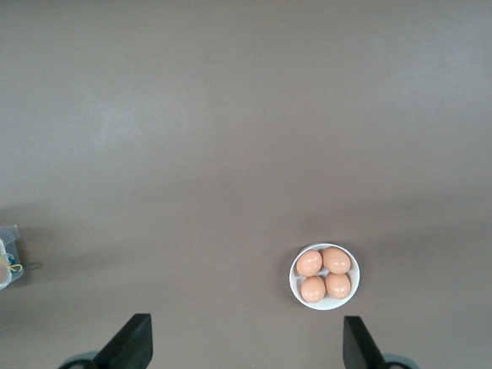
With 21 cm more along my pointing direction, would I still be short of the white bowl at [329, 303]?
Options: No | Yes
Yes
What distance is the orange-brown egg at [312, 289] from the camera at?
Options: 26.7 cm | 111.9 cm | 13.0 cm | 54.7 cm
54.7 cm
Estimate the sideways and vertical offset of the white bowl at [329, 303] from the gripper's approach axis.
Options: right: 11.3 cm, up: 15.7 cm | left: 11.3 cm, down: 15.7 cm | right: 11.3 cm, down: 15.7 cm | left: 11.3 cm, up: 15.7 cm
right: 11.3 cm, down: 15.7 cm
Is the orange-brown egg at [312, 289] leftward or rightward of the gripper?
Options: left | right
right
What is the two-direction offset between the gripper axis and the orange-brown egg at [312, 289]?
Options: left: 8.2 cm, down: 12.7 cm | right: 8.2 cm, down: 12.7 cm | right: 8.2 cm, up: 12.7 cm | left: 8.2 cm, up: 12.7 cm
right: 8.2 cm, down: 12.7 cm
